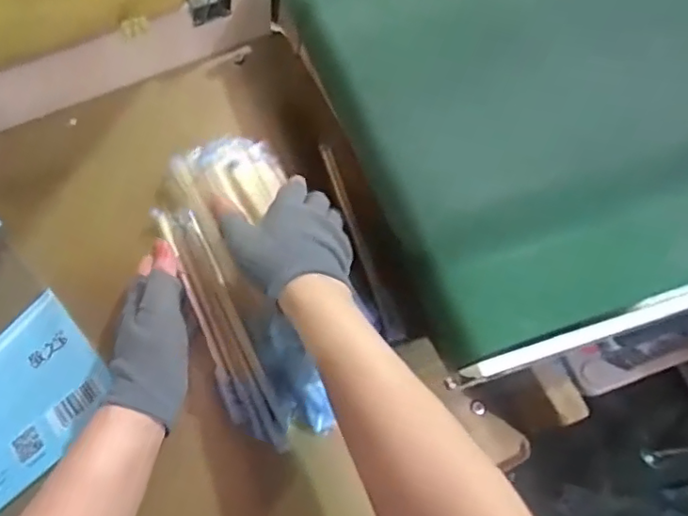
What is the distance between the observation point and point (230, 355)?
485 millimetres

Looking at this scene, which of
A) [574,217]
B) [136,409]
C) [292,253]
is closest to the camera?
[136,409]

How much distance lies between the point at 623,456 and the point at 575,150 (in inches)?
27.89

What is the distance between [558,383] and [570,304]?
0.06 m

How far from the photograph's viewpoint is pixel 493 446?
51.6 cm

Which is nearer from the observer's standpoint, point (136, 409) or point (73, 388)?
point (136, 409)

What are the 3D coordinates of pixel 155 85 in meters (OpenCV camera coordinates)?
(-0.202, -0.183, 0.599)

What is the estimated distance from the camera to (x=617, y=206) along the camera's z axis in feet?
1.62

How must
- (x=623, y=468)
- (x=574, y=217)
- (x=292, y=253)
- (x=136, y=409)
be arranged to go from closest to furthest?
(x=136, y=409) → (x=292, y=253) → (x=574, y=217) → (x=623, y=468)

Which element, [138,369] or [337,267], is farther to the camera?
[337,267]

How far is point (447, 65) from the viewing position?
513mm

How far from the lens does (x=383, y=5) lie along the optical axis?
20.55 inches

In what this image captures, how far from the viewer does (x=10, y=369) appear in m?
0.46

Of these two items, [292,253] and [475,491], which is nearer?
[475,491]

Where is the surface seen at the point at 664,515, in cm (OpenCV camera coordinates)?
(49.6, 41.3, 100.6)

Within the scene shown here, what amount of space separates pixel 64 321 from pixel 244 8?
1.184ft

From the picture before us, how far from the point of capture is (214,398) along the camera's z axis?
49.1 centimetres

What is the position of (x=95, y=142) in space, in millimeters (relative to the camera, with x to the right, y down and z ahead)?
(-256, -118, 566)

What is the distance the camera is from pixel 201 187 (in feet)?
1.67

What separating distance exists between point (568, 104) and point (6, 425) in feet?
1.79

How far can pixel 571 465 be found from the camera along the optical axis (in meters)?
1.01

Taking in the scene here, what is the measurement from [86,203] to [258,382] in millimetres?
260

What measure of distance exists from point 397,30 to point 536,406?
0.34 m
